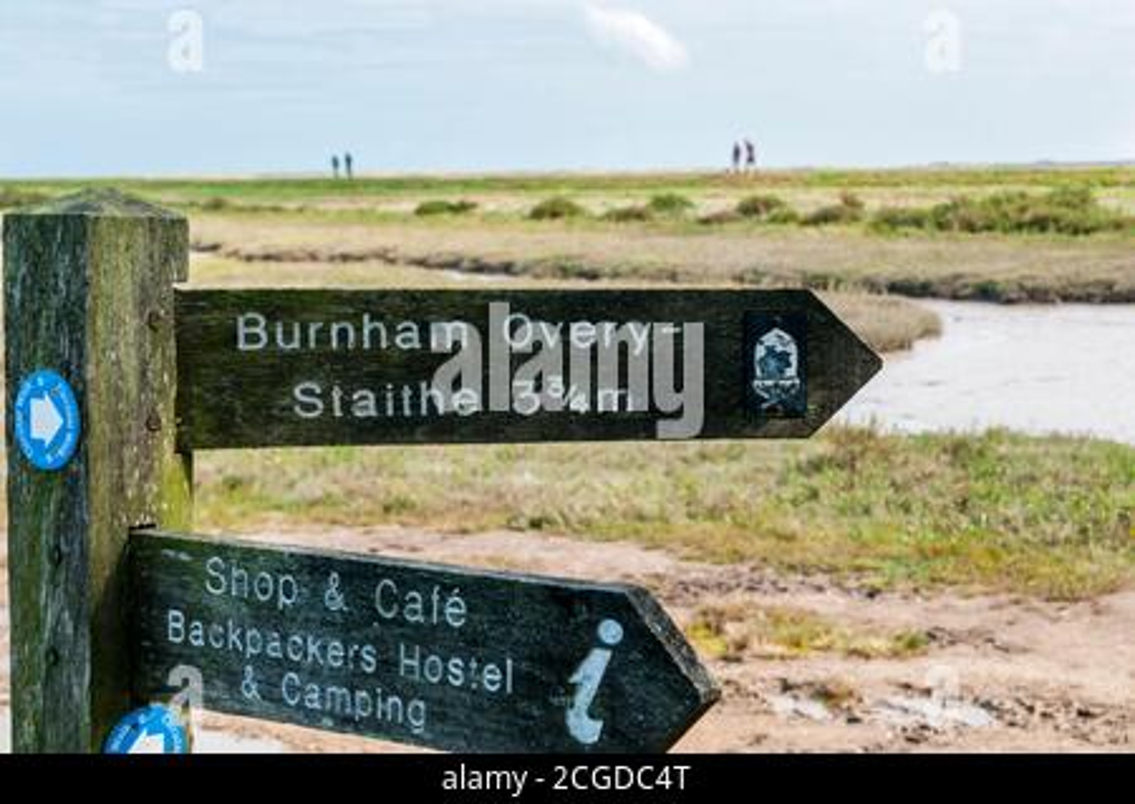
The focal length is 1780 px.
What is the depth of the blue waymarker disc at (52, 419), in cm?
315.8
